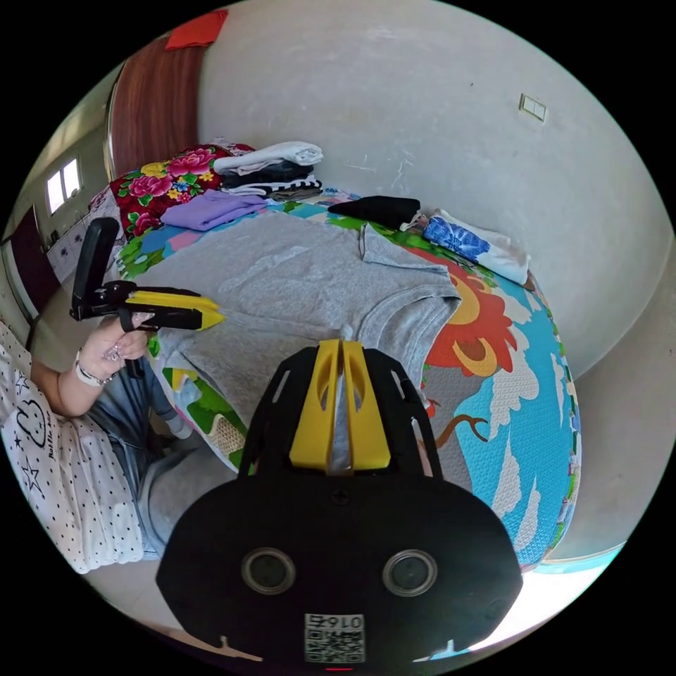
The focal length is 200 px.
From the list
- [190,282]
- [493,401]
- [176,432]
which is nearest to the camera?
[493,401]

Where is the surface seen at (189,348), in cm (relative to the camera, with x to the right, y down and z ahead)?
(-20.3, 0.8, 22.1)

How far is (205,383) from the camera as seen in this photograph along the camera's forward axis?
205 millimetres

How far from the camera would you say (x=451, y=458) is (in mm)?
173

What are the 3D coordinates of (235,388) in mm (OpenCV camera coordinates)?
(-116, 49, 198)

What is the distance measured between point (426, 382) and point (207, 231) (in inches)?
28.05

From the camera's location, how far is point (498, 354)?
0.270 metres

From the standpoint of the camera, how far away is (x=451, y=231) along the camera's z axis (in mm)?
502

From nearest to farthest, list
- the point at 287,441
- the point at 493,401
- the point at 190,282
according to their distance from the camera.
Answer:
the point at 287,441 → the point at 493,401 → the point at 190,282

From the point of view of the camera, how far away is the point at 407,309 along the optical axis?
0.303 m

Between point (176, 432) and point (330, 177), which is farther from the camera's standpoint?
point (330, 177)

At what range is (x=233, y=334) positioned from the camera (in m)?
0.243

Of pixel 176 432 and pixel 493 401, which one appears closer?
pixel 493 401

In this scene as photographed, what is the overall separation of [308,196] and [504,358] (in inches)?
38.30

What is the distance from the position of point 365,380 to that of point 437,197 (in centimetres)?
97.3

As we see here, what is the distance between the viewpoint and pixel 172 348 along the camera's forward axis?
0.714 feet

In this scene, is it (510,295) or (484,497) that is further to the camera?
(510,295)

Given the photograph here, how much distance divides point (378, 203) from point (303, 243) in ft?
1.285

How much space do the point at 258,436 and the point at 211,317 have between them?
243mm

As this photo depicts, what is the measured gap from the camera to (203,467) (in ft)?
0.960

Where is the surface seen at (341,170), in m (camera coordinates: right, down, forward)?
(0.000, -0.860, 0.773)

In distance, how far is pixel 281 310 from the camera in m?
0.281
